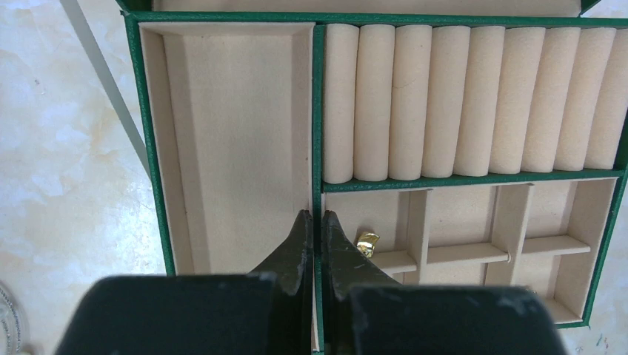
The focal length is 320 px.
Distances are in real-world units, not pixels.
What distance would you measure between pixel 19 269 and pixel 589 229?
1.164 ft

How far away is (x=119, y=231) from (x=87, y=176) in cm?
4.2

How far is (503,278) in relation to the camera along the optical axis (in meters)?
0.176

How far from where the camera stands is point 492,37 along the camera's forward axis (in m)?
0.138

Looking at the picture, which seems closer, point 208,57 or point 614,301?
point 208,57

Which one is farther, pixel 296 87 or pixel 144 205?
pixel 144 205

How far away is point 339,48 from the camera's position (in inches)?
5.14

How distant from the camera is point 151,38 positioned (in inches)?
4.95

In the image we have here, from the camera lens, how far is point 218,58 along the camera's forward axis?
0.141 metres

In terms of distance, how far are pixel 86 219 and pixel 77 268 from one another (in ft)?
0.118

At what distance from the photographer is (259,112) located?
5.92 inches

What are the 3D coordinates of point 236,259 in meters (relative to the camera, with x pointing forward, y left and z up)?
(0.167, 0.043, -0.043)

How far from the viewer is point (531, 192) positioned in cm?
15.7

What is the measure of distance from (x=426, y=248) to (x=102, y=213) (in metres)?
0.209

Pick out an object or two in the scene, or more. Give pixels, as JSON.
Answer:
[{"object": "box", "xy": [146, 148]}]

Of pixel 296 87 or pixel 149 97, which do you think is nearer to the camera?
pixel 149 97

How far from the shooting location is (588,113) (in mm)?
151

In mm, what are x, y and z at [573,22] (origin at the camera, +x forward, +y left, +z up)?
(138, -111, 68)
